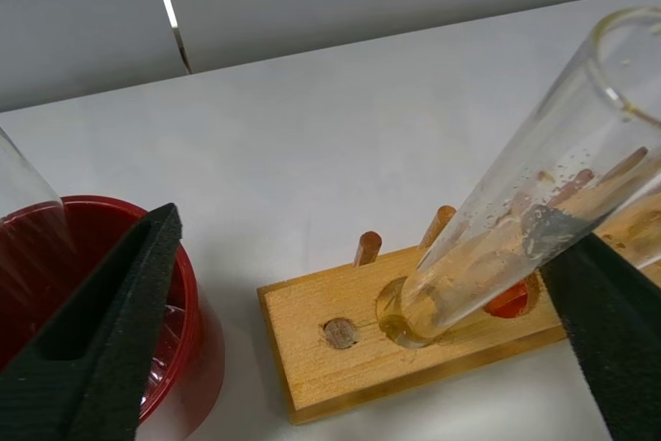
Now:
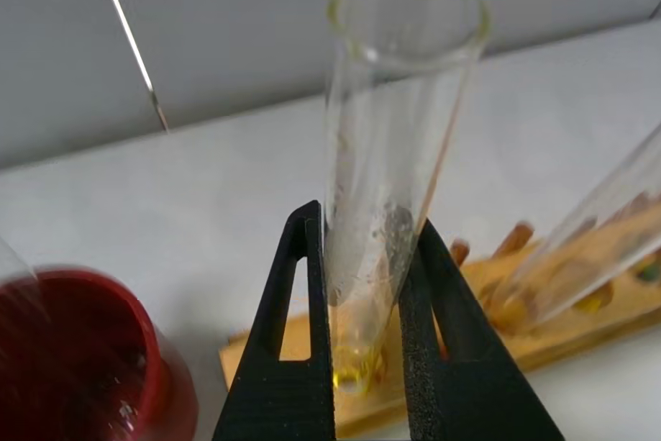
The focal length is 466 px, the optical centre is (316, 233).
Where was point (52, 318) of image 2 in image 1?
[77, 253]
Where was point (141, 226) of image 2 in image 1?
[163, 170]
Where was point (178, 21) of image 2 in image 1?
out of view
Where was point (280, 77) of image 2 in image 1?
[315, 18]
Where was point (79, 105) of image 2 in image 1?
[100, 36]
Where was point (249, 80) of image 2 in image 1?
[282, 19]
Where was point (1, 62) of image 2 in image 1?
out of view
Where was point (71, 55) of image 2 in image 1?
out of view
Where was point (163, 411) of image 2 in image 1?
[201, 355]
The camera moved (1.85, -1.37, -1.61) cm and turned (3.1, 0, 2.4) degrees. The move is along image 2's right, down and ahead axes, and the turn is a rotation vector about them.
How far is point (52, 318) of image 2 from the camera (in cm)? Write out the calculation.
Same point in image 1: (77, 253)
Lens distortion: small
Corrected for the turn = (77, 253) rotated by (-3.1, 0, -2.4) degrees = (78, 288)
Parallax in y = 288 − 318 = -30 px
Pixels from centre = 288 − 233 = 55 px
Depth = (focal length × move down − pixels from centre × move ahead) / parallax = (466 × (-1.37) − 55 × (-1.61)) / (-30) = (-638.42 − (-88.55)) / (-30) = -549.87 / (-30) = 18.3 cm
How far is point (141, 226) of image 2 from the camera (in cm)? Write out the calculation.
Same point in image 1: (163, 170)
Lens distortion: small
Corrected for the turn = (163, 170) rotated by (-3.1, 0, -2.4) degrees = (162, 202)
Parallax in y = 202 − 226 = -24 px
Pixels from centre = 202 − 233 = -31 px
Depth = (focal length × move down − pixels from centre × move ahead) / parallax = (466 × (-1.37) − (-31) × (-1.61)) / (-24) = (-638.42 − 49.91) / (-24) = -688.33 / (-24) = 28.7 cm
